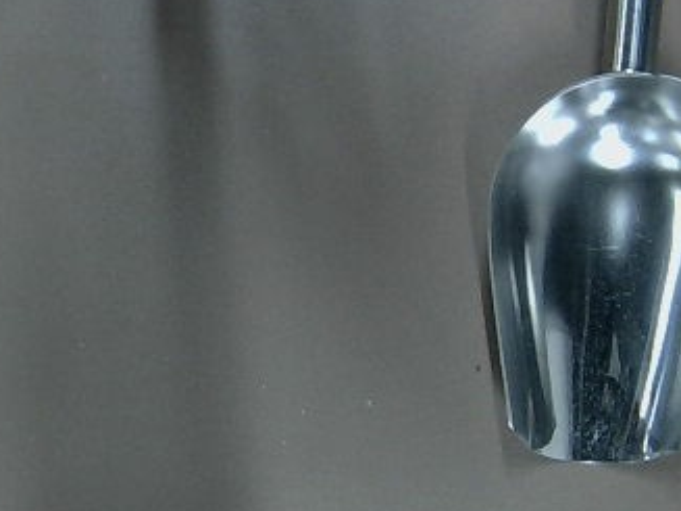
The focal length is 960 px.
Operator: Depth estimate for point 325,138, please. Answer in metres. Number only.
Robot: 0.40
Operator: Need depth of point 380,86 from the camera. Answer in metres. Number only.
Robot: 0.40
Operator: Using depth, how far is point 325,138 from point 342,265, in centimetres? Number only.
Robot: 5
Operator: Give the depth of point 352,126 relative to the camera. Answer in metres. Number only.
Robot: 0.40
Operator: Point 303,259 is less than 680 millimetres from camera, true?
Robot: yes
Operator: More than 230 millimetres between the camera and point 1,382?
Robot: yes
